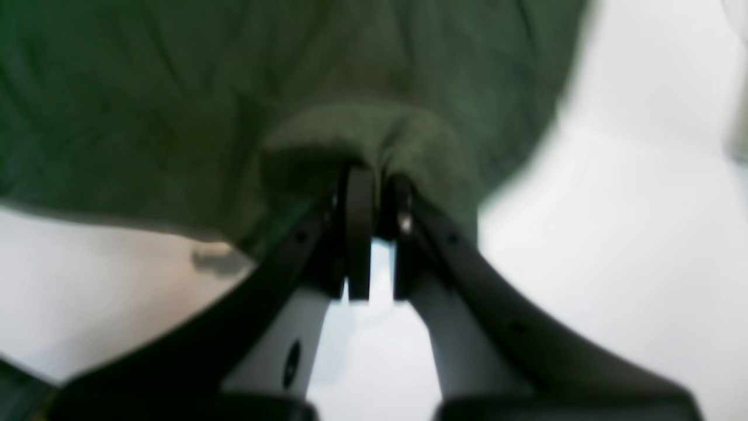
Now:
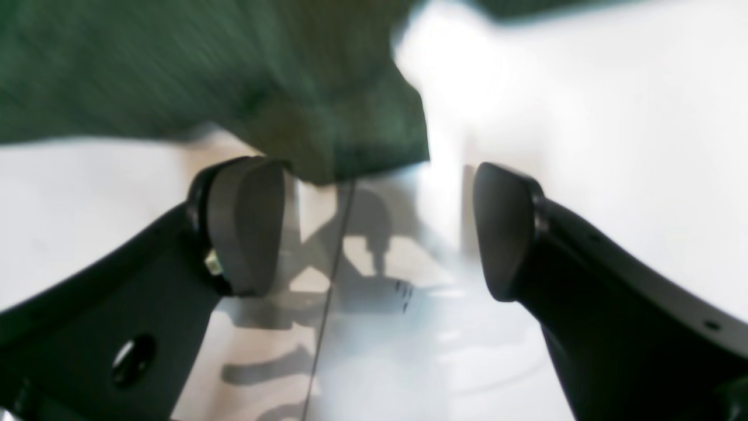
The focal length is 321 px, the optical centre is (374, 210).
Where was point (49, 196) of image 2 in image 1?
[89, 251]
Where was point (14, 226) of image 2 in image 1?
[56, 266]
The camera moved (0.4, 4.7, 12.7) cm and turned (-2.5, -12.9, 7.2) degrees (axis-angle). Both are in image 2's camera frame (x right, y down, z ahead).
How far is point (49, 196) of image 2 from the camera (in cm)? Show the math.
Match in image 1: (89, 251)
Lens distortion: small
Without the rotation = (89, 251) rotated by (2.5, 12.9, -7.2) degrees = (204, 258)
Shift in x = 204 - 49 = 155 px
Pixels from centre = 204 - 374 = -170 px
Depth = (focal length * move right - pixels from centre * move ahead) / shift = (321 * 0.4 - (-170) * 12.7) / 155 = (128.4 - (-2159)) / 155 = 2287.4 / 155 = 14.8 cm
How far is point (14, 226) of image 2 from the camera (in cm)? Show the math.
Match in image 1: (56, 266)
Lens distortion: too large to triangulate
Depth ~ 15.0 cm
